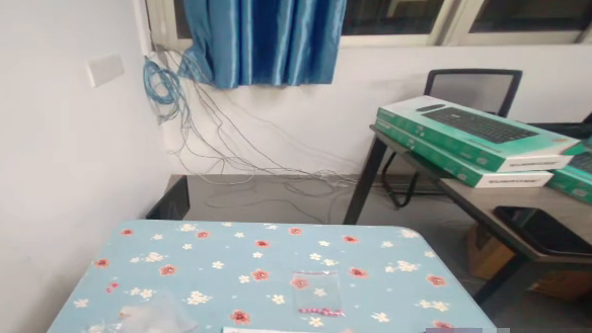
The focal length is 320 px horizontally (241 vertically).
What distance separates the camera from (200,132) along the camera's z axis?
204.6 cm

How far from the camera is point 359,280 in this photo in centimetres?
52.0

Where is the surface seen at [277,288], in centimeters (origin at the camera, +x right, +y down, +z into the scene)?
(-2.6, 25.1, 47.9)

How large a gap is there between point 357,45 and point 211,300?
6.636ft

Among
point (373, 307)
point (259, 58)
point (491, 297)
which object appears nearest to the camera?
point (373, 307)

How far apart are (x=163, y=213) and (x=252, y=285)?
2.981 feet

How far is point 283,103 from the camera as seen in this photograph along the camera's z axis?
207.0cm

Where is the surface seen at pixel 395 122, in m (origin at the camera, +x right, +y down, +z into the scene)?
(0.282, -0.164, 1.114)

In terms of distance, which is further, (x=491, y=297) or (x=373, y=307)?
(x=491, y=297)

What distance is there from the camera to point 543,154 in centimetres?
79.5

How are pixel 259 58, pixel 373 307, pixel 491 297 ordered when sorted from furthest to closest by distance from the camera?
pixel 259 58, pixel 491 297, pixel 373 307

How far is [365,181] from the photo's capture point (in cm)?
132.1

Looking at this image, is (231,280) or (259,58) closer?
(231,280)

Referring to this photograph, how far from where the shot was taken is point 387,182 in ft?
7.902

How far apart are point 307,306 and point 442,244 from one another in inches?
55.20

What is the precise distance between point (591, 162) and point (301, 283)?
730 millimetres

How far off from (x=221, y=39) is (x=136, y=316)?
172.3 centimetres

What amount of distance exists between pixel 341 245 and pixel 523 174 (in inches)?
17.41

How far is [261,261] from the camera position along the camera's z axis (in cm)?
53.5

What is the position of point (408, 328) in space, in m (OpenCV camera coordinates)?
(0.150, 0.290, 0.441)

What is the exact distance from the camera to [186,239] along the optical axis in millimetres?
566

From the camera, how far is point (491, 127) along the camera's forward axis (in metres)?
0.919
